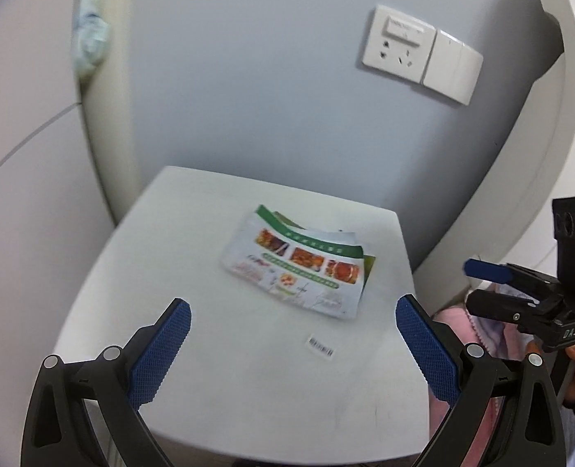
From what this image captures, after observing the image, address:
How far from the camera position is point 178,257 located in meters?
0.225

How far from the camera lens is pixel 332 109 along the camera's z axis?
1.000 ft

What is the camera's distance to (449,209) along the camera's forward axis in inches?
15.50

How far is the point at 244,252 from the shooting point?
0.242 meters

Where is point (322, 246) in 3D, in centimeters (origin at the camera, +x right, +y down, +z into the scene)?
(3.7, 1.3, 26.3)

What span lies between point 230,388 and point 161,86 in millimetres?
369

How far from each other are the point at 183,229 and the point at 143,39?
0.278 m

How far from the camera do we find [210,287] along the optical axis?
21.0cm

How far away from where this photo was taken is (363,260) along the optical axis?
0.866ft

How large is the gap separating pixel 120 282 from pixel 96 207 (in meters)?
0.285

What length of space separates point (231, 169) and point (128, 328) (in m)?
0.278

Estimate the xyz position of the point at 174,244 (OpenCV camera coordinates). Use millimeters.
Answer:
(-112, 11, 235)

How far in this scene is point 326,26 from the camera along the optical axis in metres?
0.227

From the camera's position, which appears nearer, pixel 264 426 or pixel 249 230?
pixel 264 426

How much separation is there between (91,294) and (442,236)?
55.3cm

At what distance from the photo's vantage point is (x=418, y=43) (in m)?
0.217

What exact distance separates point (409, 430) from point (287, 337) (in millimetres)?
131

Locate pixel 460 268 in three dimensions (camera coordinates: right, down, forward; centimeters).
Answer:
(28.0, 5.7, 34.1)

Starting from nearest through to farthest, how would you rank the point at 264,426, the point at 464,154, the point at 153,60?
the point at 264,426 → the point at 153,60 → the point at 464,154

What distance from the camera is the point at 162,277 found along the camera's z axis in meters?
0.206

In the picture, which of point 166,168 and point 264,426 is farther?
point 166,168

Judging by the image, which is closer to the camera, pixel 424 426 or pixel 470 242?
pixel 424 426

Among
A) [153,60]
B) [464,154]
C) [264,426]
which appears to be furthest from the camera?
[464,154]
